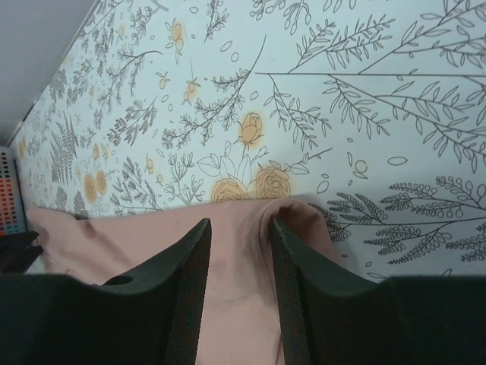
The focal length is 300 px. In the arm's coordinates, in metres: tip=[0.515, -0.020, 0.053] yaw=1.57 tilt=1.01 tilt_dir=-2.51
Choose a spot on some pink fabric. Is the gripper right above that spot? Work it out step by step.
Pink fabric: pixel (93, 250)
Spot straight below the gripper: (267, 217)
Gap right in the image ≈ -0.295 m
Gap up in the image ≈ -0.092 m
Image right, in the arm's axes = (cos(yaw), sin(yaw)) = (cos(1.57), sin(1.57)) = (0.001, 1.000)
Image up, in the arm's axes = (-sin(yaw), cos(yaw)) = (-1.000, 0.001)
Move = gap right × image right + gap up × image up = -0.295 × (0.001, 1.000) + (-0.092) × (-1.000, 0.001) = (0.092, -0.295) m
New position = tip + move = (0.515, -0.020) + (0.092, -0.295) = (0.607, -0.315) m
Length of the move = √(0.092² + (-0.295)²) = 0.309 m
Lined up (within 0.02 m)? 0.309 ≥ 0.02, so no
